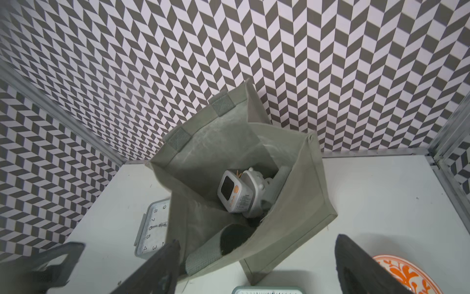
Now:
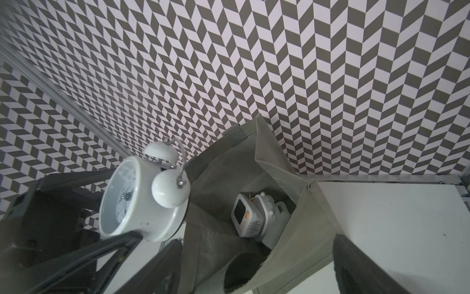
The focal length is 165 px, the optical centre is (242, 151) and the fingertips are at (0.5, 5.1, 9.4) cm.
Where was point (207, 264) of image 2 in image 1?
[197, 235]
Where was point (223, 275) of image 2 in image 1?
[217, 239]
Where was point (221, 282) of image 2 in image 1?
[216, 245]
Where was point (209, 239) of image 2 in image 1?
[197, 211]
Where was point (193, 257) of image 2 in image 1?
[181, 228]
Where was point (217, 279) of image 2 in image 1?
[210, 244]
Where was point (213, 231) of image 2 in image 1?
[201, 204]
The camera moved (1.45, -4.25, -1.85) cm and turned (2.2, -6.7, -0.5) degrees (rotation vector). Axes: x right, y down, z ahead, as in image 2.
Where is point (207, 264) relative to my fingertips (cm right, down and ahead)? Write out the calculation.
In image 1: (197, 235)
Lens distortion: small, but non-square pixels can throw off triangulation
Estimated depth: about 25.9 cm
Right of the camera: about -5.5 cm
Down from the camera: about 16.5 cm
Offset = (right, down, depth) - fingertips = (-5.5, 16.5, 25.9) - (0.5, 5.1, 9.4) = (-6.0, 11.4, 16.5) cm
Between the fingers? no
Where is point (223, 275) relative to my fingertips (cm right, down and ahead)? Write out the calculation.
In image 1: (217, 239)
Lens distortion: small, but non-square pixels can throw off triangulation
Estimated depth: about 20.2 cm
Right of the camera: about -2.4 cm
Down from the camera: about 14.1 cm
Offset = (right, down, depth) - fingertips = (-2.4, 14.1, 20.2) - (0.5, 5.1, 9.4) = (-2.9, 9.0, 10.8) cm
Between the fingers? no
